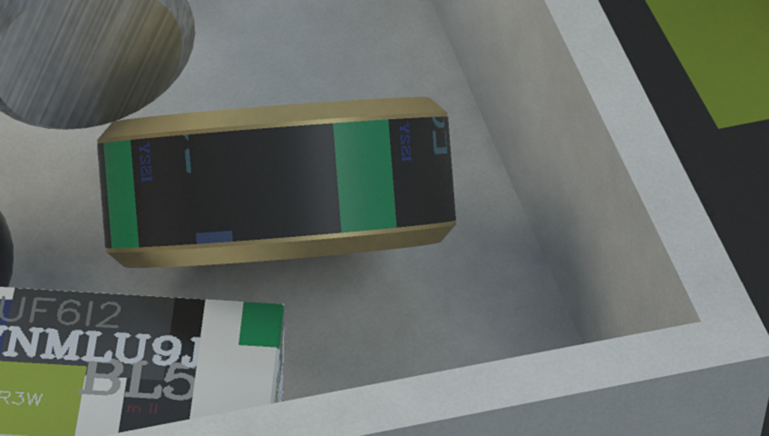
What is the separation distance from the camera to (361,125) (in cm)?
59.0

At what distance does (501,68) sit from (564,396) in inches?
6.16

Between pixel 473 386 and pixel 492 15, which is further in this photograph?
pixel 492 15

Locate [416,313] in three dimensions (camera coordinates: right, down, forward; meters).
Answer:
(0.008, 0.024, 0.651)

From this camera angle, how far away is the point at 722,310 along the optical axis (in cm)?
55.8

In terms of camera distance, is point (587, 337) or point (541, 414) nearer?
point (541, 414)

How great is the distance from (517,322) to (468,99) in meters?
0.08

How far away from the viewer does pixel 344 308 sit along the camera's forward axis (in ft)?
2.14

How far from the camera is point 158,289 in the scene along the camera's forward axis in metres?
0.65

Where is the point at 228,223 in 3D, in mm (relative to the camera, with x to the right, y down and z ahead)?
(-35, 1, 585)

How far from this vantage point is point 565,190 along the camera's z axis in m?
0.64

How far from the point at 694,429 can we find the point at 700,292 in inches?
1.16

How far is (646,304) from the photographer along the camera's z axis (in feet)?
1.94

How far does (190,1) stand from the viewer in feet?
2.40

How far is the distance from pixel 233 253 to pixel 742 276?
0.15 meters

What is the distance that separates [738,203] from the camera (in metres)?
0.69

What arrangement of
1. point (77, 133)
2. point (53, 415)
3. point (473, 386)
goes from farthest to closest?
point (77, 133) > point (53, 415) > point (473, 386)
